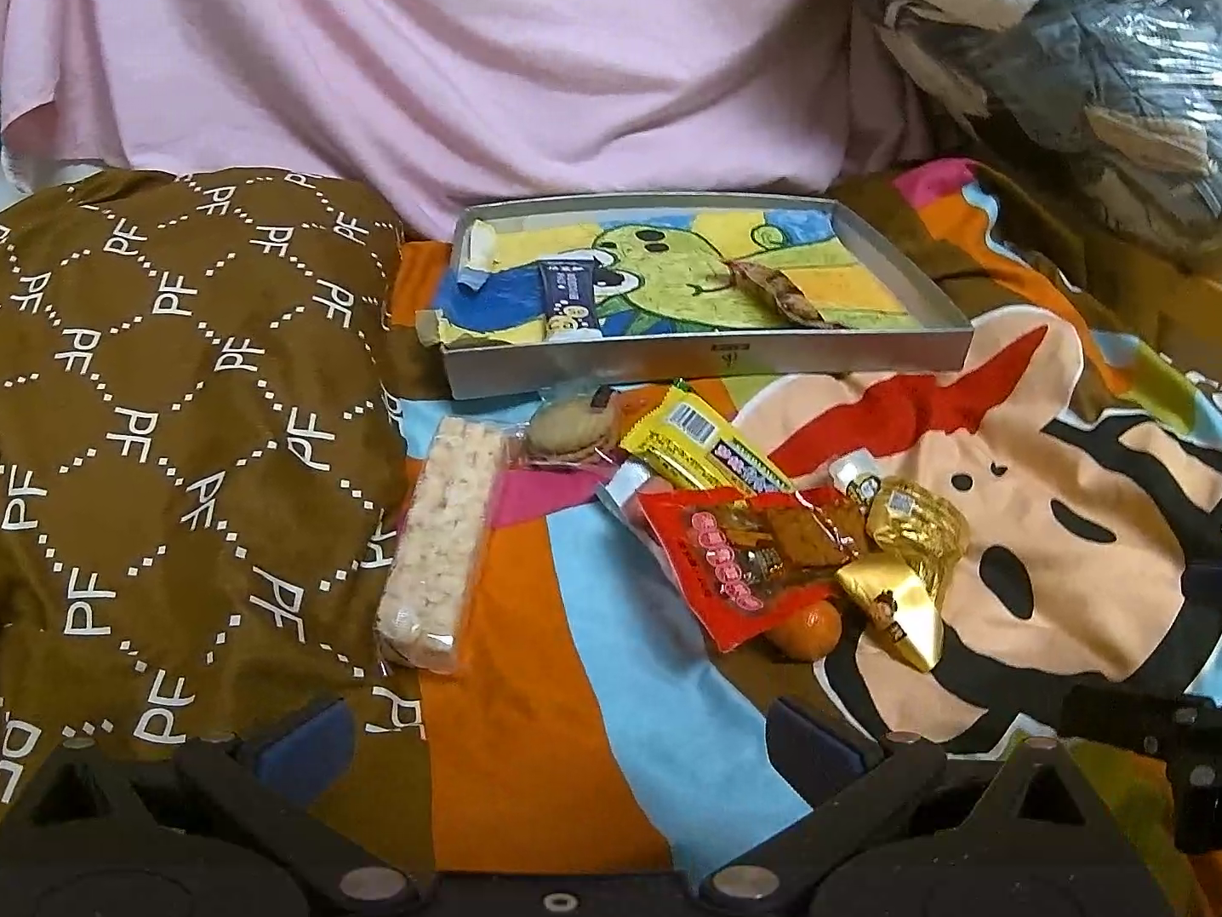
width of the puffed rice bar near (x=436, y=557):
34mm.
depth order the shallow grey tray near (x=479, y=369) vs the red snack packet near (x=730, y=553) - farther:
The shallow grey tray.
